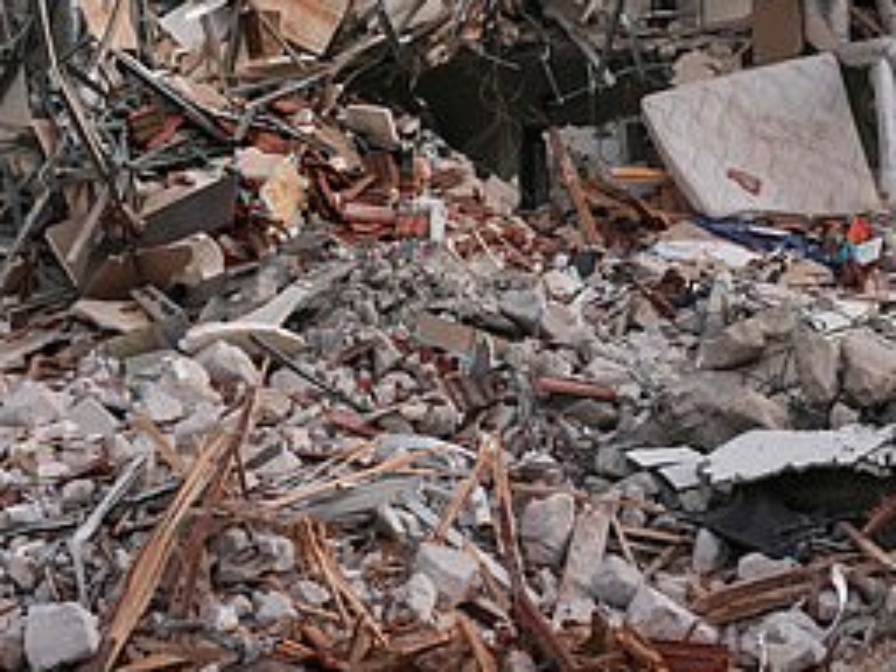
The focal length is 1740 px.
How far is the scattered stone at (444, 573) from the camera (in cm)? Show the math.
Opposite edges: (415, 573), (482, 573)
Real size ≈ 23.9 cm
Size in pixels = 482 − 415 = 67 px
Depth = focal length × real size ÷ size in pixels = 1740 × 23.9 ÷ 67 = 620.7 cm
